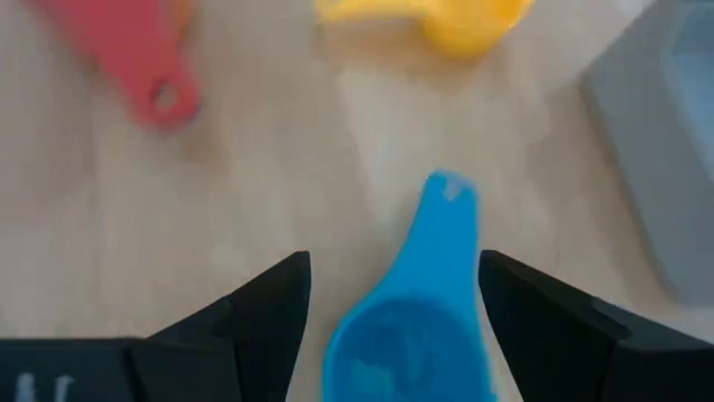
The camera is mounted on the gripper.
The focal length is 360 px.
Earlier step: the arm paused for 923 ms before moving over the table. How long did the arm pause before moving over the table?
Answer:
The arm paused for 923 ms.
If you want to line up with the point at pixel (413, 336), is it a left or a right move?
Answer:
right
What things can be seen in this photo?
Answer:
There is a blue spoon or scoop, part of a red object with a hole in its end, part of a yellow object, a grey container-like object and two black gripper fingers.
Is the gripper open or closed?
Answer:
The gripper is open, with a gap between its two black fingers.
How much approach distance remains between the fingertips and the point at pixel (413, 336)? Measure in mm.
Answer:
approx. 38 mm
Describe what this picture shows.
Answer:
A wrist camera looks down past two black gripper fingers at a blue scoop-like utensil on a light wooden surface, with blurry red, yellow and grey objects around it.
